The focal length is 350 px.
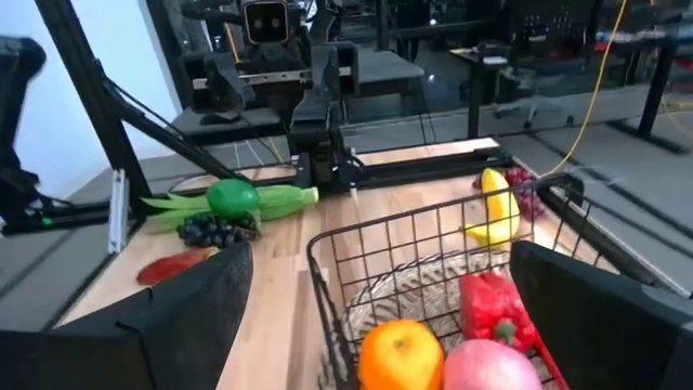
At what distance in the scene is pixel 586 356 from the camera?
0.253 ft

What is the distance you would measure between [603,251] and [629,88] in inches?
154.59

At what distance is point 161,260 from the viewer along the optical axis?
1.685 feet

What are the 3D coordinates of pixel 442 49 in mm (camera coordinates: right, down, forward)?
(858, -1404, 3376)

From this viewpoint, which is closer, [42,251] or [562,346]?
[562,346]

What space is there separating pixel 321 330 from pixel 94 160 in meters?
3.531

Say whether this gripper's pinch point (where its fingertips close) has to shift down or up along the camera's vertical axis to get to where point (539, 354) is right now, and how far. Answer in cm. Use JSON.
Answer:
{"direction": "down", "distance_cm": 13.0}

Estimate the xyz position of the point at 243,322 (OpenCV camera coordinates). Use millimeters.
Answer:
(-135, 155, 428)

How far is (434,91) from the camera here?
138.95 inches

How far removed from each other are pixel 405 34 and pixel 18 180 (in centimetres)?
330.2

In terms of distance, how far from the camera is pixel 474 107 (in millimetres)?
2563

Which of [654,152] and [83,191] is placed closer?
[654,152]

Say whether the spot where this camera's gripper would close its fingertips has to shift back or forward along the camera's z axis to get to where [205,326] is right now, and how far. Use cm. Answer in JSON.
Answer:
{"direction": "back", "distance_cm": 3.1}

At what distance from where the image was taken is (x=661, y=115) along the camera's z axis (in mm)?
2991

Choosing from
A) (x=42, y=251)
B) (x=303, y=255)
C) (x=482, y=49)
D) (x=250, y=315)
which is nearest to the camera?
(x=250, y=315)

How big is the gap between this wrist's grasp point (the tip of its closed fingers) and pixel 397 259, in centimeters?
39.8

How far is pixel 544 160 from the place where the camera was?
8.224ft

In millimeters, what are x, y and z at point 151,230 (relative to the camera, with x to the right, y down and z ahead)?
(-372, 65, 642)

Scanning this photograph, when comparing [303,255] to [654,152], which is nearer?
[303,255]

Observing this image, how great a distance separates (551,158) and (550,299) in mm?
2820

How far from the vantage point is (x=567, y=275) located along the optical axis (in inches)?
3.22

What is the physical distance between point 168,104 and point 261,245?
336.5cm

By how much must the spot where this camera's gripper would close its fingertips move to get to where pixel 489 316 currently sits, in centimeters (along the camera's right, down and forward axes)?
(11.2, 9.1, 20.6)

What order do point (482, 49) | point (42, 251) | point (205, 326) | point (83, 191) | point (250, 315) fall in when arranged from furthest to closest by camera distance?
point (83, 191), point (482, 49), point (42, 251), point (250, 315), point (205, 326)

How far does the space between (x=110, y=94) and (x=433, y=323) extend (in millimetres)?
617

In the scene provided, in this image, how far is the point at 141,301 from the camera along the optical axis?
0.219 feet

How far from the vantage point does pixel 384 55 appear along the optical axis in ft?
4.172
